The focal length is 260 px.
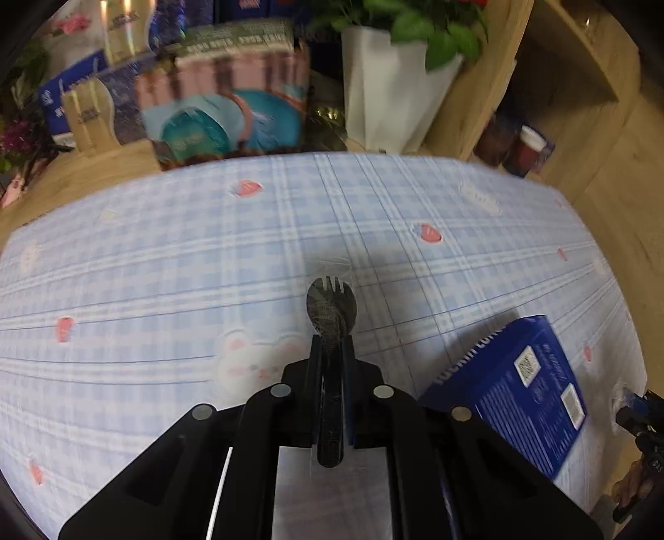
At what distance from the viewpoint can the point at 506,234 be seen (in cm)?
26.2

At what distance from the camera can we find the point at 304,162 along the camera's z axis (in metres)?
0.268

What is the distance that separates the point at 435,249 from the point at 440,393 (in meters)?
0.140

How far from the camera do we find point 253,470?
46 millimetres

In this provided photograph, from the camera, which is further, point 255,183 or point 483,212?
point 483,212

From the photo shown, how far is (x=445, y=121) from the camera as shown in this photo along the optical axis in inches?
12.74

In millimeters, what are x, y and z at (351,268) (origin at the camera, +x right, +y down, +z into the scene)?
(17, -6, 199)

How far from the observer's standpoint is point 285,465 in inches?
4.66

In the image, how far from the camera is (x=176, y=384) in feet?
0.435

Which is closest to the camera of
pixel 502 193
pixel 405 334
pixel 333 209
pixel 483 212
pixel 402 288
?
pixel 405 334

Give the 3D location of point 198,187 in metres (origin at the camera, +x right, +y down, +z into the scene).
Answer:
(-0.136, -0.090, 0.226)

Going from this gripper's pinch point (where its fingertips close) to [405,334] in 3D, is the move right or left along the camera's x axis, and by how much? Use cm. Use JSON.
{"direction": "right", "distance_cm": 5.4}

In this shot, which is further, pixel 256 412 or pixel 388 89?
pixel 388 89

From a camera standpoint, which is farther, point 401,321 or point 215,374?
point 401,321

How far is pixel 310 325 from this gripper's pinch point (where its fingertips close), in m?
0.041

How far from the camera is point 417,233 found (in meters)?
0.232

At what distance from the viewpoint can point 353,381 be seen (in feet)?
0.294

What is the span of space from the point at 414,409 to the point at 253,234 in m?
0.179

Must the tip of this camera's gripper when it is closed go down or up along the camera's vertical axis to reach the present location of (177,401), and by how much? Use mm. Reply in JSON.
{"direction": "down", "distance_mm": 45}

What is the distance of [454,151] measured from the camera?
33.1 centimetres

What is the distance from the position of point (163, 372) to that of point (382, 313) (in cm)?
16.1

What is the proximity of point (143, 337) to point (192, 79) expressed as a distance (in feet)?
0.816

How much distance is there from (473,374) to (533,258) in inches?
8.95

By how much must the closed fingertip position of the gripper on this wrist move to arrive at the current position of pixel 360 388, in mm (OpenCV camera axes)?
(11, 6, -44)

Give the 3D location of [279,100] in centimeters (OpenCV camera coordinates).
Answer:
(-5.5, -18.9, 22.5)

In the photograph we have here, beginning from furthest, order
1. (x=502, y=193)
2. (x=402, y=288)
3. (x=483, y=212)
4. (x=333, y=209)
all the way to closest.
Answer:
(x=502, y=193) > (x=483, y=212) > (x=333, y=209) > (x=402, y=288)

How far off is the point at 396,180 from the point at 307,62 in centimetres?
17.3
